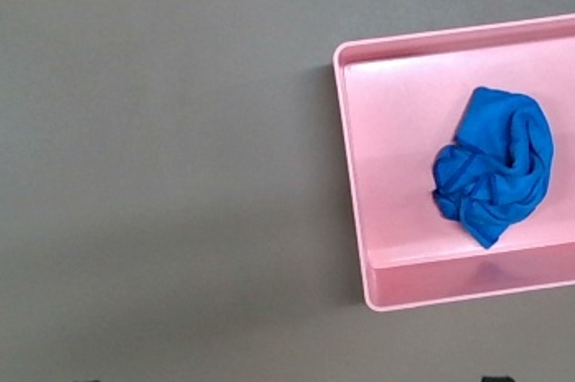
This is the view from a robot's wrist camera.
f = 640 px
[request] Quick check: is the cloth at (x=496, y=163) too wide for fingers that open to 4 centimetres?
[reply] Yes
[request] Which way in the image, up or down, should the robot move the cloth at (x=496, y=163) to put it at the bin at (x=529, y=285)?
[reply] Down
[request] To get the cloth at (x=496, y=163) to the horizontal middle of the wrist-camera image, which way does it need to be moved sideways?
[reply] Left
